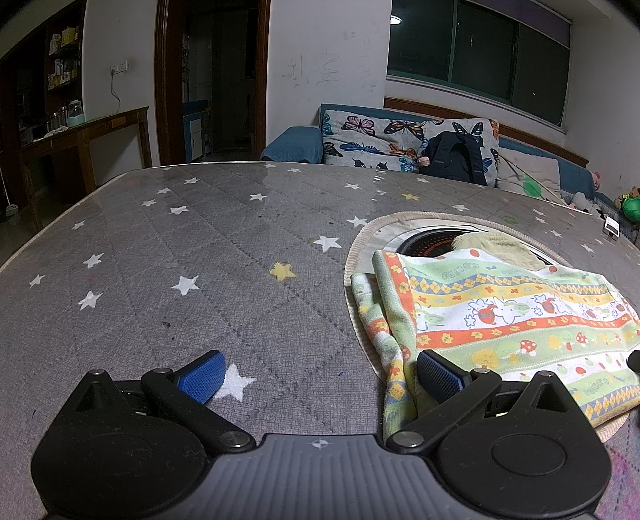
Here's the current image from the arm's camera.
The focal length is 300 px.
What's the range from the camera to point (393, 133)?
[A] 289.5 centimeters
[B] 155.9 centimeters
[B] 155.9 centimeters
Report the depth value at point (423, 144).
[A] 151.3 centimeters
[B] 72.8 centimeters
[A] 151.3 centimeters
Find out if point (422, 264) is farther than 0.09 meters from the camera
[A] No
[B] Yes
[B] Yes
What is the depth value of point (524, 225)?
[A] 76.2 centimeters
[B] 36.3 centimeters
[B] 36.3 centimeters
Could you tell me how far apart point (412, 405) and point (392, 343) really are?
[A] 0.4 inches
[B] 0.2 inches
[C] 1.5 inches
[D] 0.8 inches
[C] 1.5 inches
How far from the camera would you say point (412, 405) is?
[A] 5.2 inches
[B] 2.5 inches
[A] 5.2 inches
